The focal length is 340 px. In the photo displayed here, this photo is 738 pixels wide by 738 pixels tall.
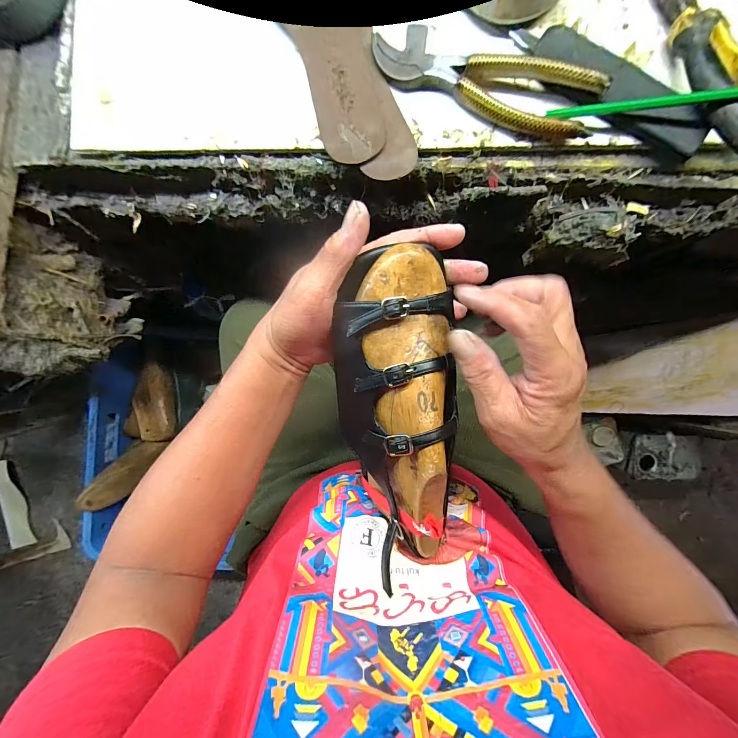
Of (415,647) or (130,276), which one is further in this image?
(130,276)

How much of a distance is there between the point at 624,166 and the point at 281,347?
13.87 inches

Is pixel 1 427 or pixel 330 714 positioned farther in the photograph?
pixel 1 427

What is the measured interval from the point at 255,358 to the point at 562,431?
23.0cm

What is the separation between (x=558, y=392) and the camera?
0.21 meters

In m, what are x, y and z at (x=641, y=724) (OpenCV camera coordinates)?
(0.132, 0.172, 0.164)

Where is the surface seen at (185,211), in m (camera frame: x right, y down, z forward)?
(-0.187, -0.160, 0.343)

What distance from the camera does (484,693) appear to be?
182 mm

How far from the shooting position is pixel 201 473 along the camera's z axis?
27.1 cm

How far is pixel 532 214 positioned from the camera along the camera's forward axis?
34.5 cm

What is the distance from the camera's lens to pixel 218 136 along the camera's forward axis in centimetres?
29.4

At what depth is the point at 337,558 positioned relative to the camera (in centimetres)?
27.6

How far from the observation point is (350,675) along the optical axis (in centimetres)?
18.8

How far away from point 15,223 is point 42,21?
17.8 cm

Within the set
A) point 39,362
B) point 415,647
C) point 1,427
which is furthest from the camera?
point 1,427

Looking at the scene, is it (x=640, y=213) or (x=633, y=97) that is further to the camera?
(x=640, y=213)

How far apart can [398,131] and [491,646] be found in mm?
385

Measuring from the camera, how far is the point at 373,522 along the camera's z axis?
304 millimetres

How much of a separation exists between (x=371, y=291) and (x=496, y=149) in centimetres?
19.0

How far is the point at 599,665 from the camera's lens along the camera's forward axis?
0.627ft

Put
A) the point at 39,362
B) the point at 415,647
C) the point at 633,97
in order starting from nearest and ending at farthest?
the point at 415,647 < the point at 633,97 < the point at 39,362

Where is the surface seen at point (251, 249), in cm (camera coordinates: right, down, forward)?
(-18.5, -18.9, 53.3)

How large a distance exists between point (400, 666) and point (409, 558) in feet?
0.25
